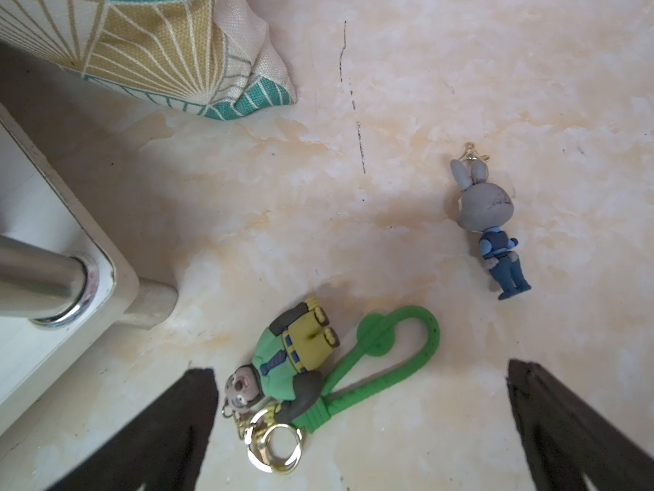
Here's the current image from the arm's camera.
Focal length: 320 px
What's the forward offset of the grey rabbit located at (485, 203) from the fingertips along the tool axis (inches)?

roughly 4.3 inches

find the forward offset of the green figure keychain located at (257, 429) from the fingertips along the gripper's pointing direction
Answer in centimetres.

roughly 4.2 centimetres

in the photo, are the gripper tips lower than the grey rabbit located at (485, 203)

yes

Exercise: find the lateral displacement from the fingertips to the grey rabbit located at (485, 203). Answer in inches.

right 2.9 inches

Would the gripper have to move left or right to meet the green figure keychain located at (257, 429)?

left

